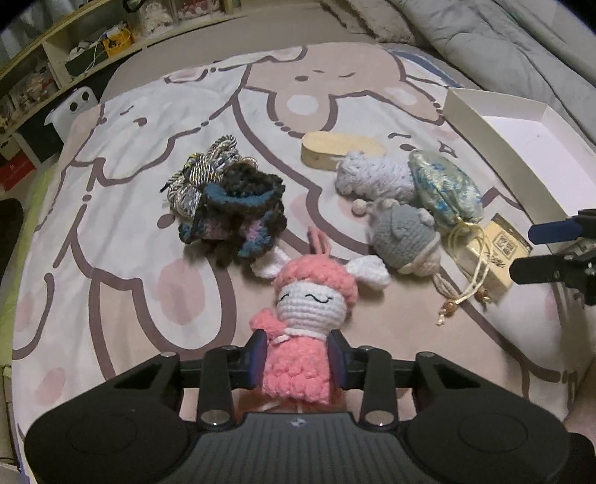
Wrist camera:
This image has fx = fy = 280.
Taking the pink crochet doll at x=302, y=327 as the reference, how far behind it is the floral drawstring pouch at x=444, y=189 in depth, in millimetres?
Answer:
38
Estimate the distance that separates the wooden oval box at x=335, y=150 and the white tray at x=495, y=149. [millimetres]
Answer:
209
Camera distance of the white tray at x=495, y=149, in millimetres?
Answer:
256
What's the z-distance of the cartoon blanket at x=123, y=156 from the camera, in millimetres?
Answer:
305
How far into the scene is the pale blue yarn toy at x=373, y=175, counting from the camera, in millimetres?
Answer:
231
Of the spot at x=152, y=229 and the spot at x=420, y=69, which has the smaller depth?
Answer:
spot at x=152, y=229
